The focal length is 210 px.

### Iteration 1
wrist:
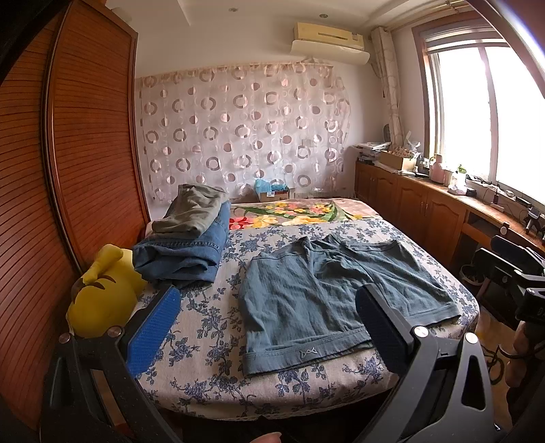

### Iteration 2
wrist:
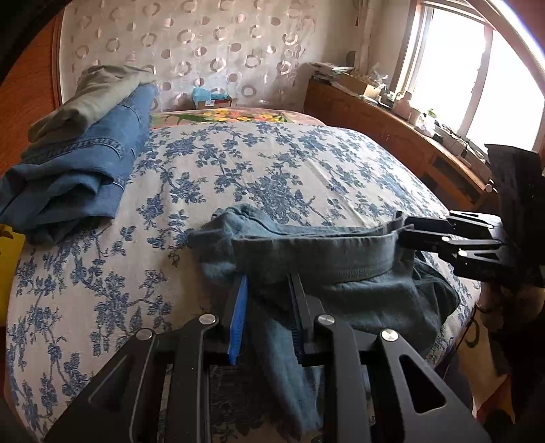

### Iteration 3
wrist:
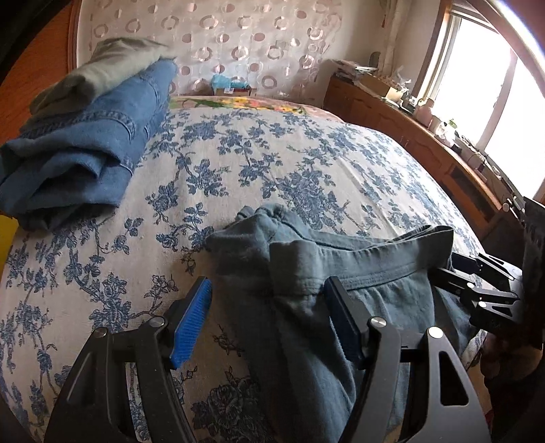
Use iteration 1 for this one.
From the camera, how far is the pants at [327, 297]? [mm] 331 mm.
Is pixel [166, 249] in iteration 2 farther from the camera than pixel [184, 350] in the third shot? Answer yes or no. Yes.
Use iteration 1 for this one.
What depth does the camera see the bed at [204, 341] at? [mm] 262 mm.
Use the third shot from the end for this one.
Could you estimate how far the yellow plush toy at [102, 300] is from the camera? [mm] 395 mm.
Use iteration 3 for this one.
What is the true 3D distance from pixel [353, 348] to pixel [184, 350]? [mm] 67 mm.
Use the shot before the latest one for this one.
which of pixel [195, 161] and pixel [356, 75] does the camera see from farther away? Pixel [356, 75].
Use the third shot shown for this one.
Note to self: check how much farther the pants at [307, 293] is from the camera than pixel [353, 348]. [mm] 29 mm.
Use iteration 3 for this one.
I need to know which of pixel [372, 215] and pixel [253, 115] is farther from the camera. Pixel [253, 115].
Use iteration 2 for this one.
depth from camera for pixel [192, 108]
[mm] 1573 mm.
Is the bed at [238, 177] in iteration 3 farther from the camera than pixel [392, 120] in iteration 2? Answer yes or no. No.
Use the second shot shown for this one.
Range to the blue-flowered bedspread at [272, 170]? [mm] 260 mm.
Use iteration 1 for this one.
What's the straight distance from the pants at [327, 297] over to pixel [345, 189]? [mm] 2093 mm.
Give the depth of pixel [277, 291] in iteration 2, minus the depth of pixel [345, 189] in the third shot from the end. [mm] -2076 mm.
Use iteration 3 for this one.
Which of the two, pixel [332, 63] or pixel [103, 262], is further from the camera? Pixel [332, 63].
